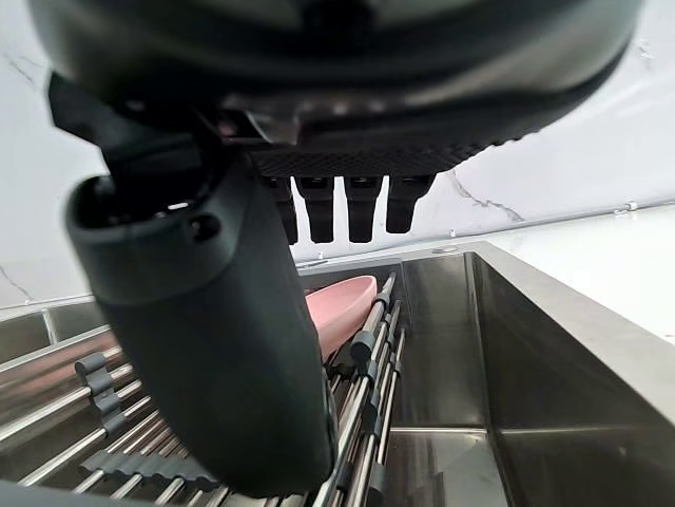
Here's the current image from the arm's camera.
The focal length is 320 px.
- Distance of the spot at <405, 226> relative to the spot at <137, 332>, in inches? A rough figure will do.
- The distance is about 5in.
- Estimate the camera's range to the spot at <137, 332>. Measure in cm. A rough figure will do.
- Depth: 5cm.
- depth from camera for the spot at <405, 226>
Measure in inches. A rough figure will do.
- It's 6in away.
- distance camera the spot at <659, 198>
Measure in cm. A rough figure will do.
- Somewhere near 40cm.
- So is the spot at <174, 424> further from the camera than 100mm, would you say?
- No
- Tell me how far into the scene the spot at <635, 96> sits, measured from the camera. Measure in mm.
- Around 384mm.
